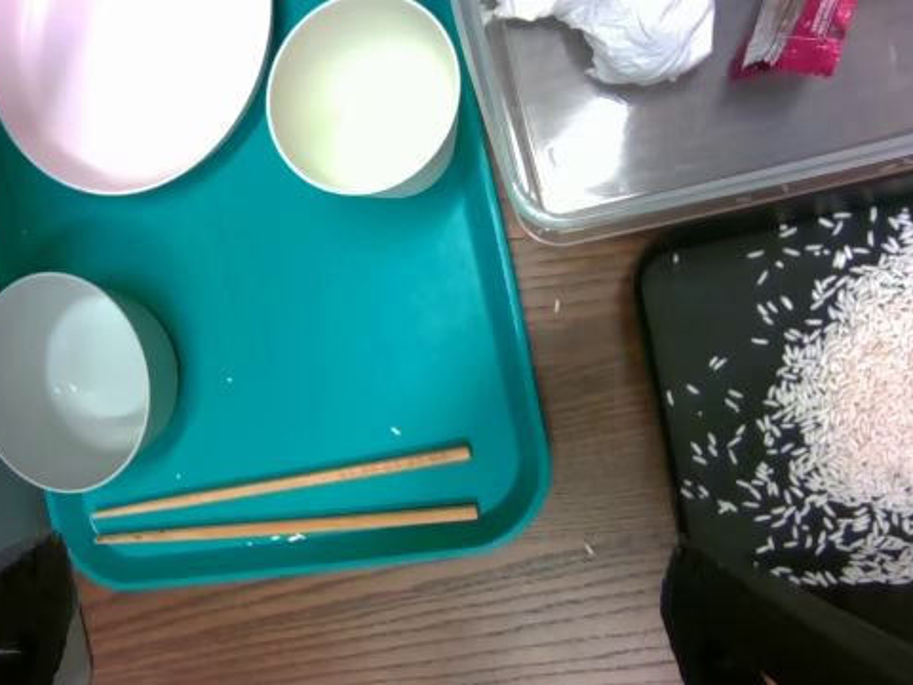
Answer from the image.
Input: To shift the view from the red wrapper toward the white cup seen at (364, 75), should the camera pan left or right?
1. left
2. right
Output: 1
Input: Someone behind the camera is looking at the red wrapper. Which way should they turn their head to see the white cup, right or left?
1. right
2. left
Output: 2
